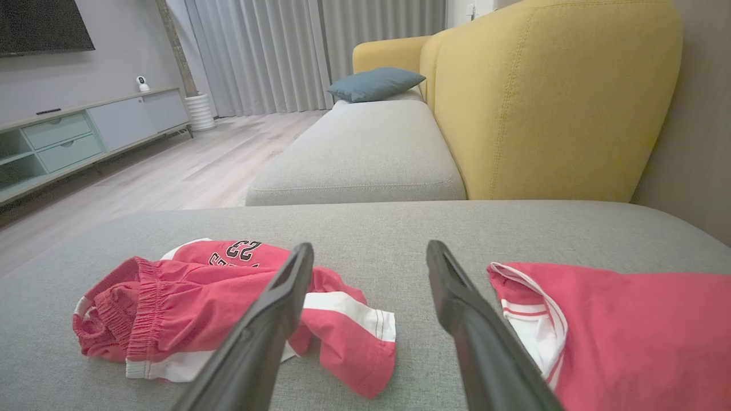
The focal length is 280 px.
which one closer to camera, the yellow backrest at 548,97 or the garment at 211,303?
the garment

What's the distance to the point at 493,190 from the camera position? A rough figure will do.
59cm

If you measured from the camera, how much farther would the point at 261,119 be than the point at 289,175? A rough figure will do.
273cm

